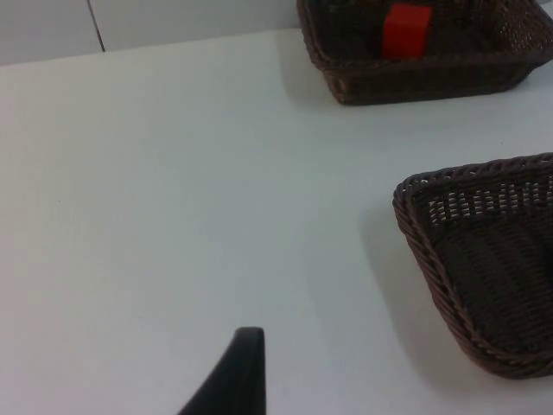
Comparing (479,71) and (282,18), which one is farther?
(282,18)

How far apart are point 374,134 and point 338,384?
303 mm

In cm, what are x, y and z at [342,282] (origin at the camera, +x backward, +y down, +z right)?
(-47.5, 5.8, 5.6)

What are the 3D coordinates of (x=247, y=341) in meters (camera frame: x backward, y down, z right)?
(-0.108, 0.025, -0.007)

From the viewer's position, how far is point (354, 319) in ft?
1.477

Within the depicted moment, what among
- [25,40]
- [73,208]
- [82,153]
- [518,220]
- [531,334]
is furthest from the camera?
[25,40]

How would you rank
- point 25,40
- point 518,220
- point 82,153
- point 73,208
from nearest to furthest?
point 518,220, point 73,208, point 82,153, point 25,40

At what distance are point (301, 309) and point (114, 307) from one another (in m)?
0.163

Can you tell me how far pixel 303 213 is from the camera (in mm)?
531

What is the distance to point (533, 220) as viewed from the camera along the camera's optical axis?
50.3 centimetres

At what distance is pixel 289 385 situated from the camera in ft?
1.357

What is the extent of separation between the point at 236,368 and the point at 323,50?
547 mm

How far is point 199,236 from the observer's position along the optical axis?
51.4 cm

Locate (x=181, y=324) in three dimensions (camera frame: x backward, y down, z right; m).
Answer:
(-0.451, 0.091, -0.083)

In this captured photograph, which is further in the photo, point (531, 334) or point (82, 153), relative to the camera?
point (82, 153)

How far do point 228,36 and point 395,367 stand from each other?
526mm

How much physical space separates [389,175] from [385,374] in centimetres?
22.4

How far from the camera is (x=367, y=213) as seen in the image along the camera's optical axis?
52.8cm

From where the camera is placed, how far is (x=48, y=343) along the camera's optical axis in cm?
44.3

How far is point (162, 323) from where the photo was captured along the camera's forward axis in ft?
1.483

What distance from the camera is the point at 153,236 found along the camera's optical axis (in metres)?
0.515

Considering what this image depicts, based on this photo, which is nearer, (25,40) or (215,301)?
(215,301)

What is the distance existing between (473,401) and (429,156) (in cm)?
27.1
